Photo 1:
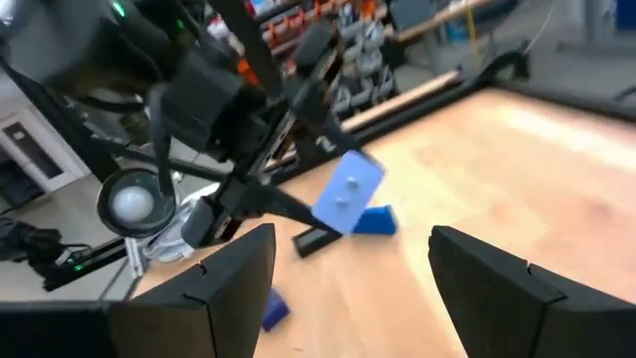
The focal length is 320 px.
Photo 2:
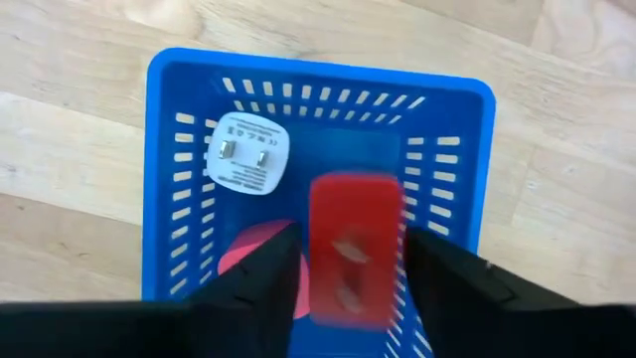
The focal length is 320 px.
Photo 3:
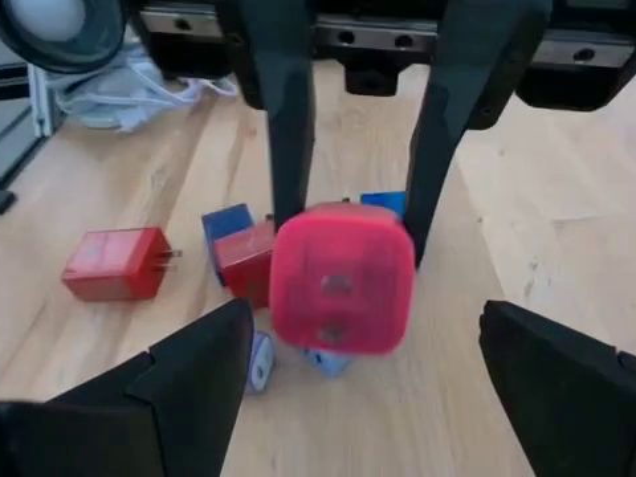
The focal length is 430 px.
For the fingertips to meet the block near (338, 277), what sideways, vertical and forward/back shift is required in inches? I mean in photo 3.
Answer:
The block near (338, 277) is 0.3 in left, 0.5 in up and 0.2 in back.
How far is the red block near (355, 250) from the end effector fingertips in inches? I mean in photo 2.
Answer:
I'd put it at 0.3 in.
